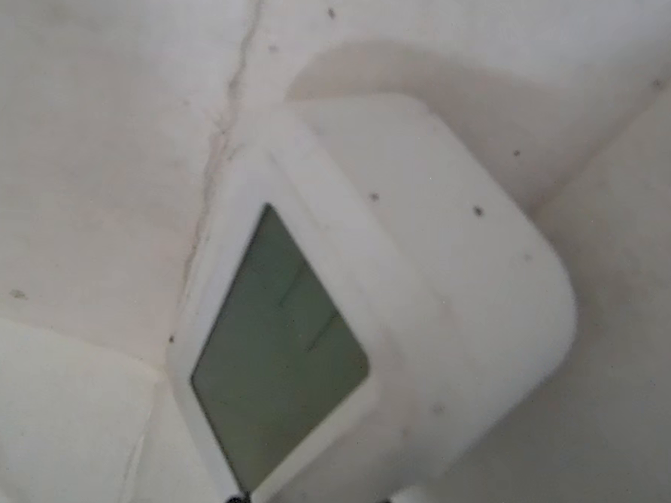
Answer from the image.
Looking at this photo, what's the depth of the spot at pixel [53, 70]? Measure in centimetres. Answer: 9.0 cm
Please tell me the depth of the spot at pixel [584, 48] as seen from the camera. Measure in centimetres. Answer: 7.3 cm
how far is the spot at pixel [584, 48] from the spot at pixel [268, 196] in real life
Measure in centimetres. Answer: 5.0 cm
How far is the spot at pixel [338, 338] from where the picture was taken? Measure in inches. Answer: 3.2 in
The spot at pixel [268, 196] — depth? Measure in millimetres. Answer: 80 mm
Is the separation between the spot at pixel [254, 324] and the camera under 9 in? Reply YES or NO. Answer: YES
